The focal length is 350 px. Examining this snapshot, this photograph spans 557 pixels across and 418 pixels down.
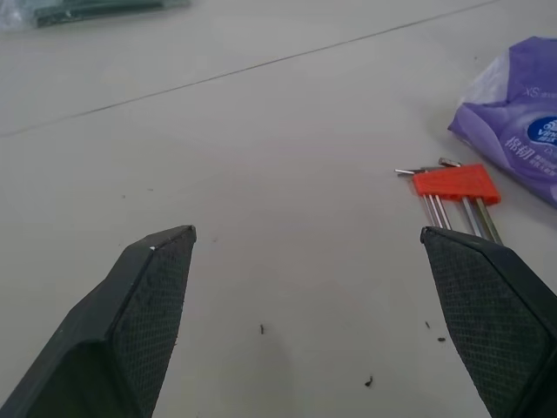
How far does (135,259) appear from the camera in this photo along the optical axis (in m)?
0.071

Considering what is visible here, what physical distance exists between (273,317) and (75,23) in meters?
0.393

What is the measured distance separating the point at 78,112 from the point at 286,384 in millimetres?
238

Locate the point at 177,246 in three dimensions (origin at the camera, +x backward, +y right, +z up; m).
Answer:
(-0.088, -0.025, -0.009)

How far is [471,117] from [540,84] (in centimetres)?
4.3

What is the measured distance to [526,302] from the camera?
6.1 cm

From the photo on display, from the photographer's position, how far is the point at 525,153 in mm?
215

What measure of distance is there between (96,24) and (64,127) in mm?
193

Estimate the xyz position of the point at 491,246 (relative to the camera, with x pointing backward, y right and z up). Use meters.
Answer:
(-0.077, 0.048, -0.008)

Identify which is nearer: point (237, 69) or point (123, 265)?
point (123, 265)

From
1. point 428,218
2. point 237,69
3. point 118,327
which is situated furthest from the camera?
point 237,69

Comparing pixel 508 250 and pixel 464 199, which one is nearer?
pixel 508 250

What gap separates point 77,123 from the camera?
0.244 meters

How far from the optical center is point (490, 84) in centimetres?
24.2

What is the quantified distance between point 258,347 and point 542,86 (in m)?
0.239

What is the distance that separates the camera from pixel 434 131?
0.868 ft

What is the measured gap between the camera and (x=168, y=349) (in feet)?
0.255

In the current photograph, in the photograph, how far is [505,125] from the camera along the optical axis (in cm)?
22.5

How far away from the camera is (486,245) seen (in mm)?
78

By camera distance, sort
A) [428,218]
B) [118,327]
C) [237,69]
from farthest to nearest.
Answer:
[237,69] → [428,218] → [118,327]

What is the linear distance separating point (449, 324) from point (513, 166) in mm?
182

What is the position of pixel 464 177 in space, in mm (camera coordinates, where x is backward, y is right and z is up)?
(-219, 119, 22)
